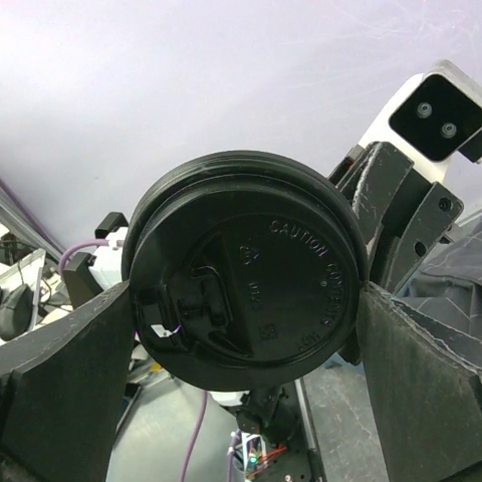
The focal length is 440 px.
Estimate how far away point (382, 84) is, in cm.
72.8
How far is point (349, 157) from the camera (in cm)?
24.8
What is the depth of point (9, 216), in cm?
78.1
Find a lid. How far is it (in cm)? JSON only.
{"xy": [258, 251], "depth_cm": 14.0}
